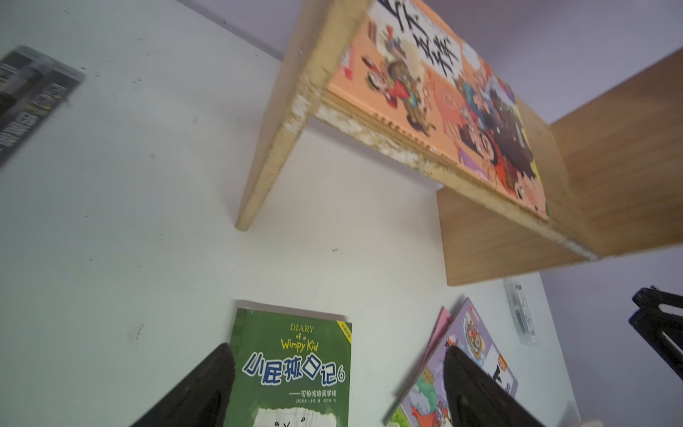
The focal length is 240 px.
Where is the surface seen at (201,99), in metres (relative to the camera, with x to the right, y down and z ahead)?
(-0.192, -0.157, 0.336)

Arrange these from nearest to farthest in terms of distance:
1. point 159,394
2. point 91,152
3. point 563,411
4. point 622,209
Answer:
point 159,394
point 91,152
point 622,209
point 563,411

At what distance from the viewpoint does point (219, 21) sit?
15.85 inches

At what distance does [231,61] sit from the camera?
1.263 feet

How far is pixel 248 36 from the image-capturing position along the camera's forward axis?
1.406 feet

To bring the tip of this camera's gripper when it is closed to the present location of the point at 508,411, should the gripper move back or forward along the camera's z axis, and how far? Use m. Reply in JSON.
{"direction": "back", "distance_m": 0.032}

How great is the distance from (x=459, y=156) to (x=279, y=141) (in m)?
0.131

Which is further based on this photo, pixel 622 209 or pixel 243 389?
pixel 622 209

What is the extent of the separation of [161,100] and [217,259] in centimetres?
20.9

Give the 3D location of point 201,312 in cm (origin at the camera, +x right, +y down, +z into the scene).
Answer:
(-14.4, 9.2, 25.1)

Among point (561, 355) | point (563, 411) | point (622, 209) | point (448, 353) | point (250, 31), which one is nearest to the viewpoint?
point (448, 353)

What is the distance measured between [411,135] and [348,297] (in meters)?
0.246

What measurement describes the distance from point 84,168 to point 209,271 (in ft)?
0.514

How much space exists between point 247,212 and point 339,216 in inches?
6.51

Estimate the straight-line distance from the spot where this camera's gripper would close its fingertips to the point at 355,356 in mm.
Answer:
255

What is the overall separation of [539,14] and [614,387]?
730 millimetres

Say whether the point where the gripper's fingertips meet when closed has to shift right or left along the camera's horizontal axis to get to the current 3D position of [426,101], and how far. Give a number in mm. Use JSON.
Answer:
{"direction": "right", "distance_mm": 67}

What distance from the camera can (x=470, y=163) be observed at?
0.605 ft

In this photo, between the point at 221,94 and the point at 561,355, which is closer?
the point at 221,94

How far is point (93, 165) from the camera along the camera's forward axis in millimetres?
248

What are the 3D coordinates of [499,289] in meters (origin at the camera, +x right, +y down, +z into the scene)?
(0.364, 0.151, 0.542)

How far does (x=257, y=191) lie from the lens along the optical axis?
215 mm

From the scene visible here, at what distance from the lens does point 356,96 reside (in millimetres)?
141

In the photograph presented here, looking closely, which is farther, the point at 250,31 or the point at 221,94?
the point at 250,31

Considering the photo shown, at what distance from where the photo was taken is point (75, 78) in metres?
0.267

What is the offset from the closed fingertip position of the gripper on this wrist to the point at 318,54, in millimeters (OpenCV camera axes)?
(-9, -122, 15)

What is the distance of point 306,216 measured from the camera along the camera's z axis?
355 millimetres
